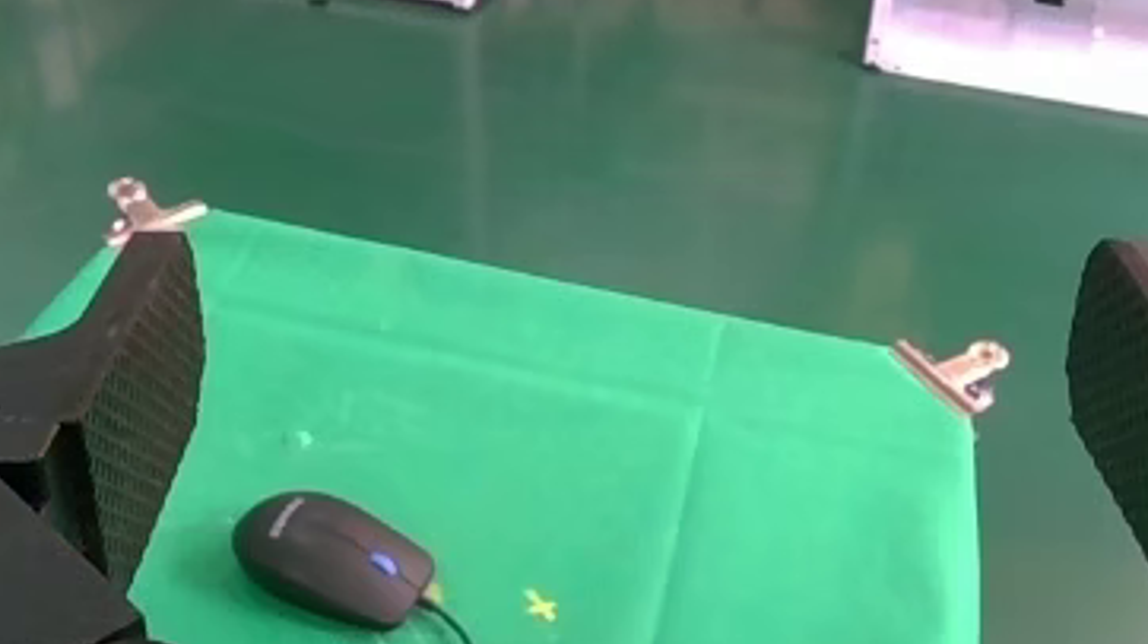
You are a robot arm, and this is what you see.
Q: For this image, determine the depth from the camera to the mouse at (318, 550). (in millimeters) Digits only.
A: 672
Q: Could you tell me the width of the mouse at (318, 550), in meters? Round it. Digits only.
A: 0.05
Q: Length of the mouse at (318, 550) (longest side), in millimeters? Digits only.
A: 95
